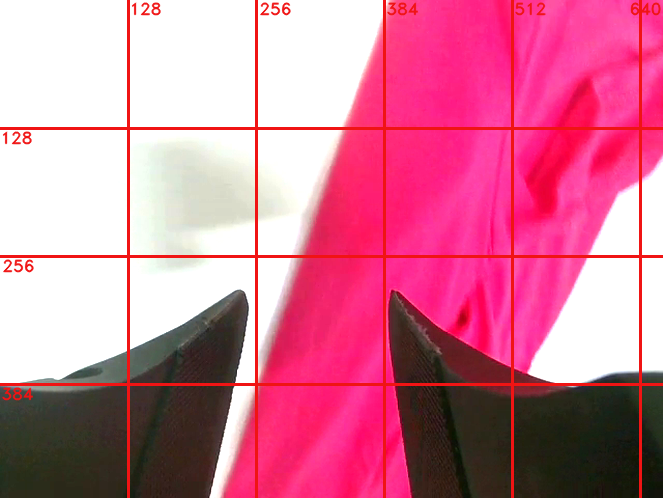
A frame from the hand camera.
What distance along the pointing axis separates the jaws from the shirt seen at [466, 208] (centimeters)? That'd be 7.1 cm.
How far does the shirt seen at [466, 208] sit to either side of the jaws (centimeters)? 7.6 cm right, approximately.
